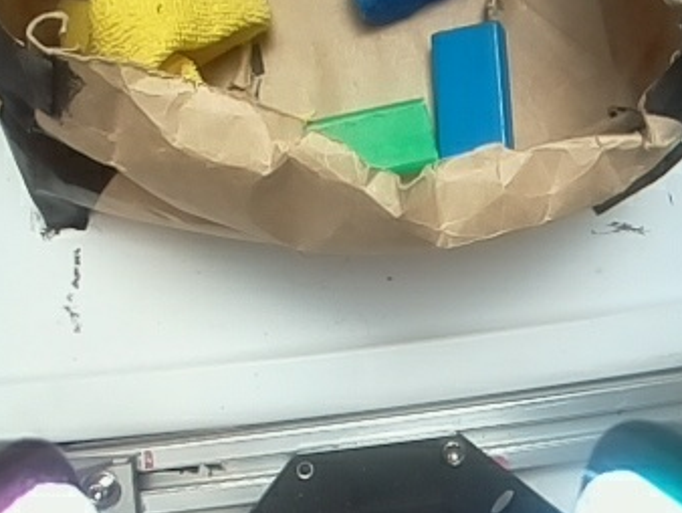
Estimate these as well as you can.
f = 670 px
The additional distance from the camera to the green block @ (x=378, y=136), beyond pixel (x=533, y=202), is 0.10 metres.
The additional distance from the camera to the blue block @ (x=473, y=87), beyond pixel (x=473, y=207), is 0.11 metres.
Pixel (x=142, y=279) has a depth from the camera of 0.28 metres.
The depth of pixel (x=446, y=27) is 0.29 metres.
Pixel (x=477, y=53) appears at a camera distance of 0.27 metres.
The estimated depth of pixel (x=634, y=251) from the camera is 0.28 metres.
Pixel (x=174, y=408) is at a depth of 0.27 metres.
